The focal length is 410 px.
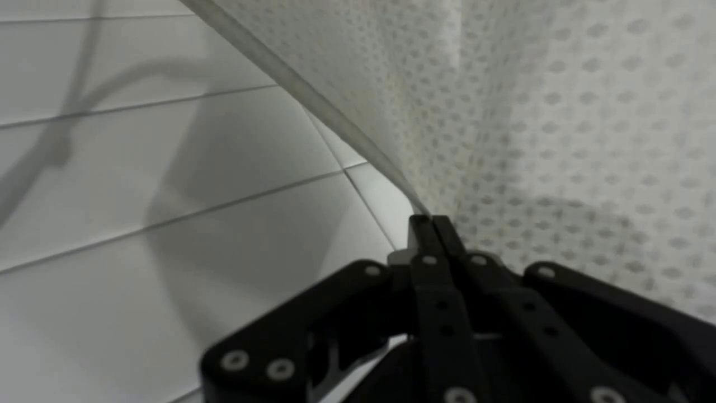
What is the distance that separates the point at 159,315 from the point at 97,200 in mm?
63

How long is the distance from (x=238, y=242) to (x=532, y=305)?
14.3 cm

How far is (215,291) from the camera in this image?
183 mm

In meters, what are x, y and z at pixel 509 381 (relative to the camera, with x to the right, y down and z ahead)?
(0.030, 0.036, 0.083)

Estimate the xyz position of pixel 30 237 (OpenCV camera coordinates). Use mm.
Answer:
(-136, 14, 169)

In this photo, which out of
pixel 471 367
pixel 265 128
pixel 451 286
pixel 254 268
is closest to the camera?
pixel 471 367

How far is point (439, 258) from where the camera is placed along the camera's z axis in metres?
0.13

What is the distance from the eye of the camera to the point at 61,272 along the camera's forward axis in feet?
0.54

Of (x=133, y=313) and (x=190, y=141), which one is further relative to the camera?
(x=190, y=141)

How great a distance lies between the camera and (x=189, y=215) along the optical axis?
19.9 centimetres

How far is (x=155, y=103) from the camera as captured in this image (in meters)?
0.23

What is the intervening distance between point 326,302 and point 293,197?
0.13 meters

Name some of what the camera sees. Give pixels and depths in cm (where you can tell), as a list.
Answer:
- curtain [576,129]
- tiled wall [240,235]: 20.3 cm

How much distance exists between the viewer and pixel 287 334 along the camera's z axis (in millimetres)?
93

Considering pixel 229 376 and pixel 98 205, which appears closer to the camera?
pixel 229 376

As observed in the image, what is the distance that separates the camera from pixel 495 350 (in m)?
0.09

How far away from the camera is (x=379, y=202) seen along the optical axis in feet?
0.81

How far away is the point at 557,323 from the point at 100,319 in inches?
6.42
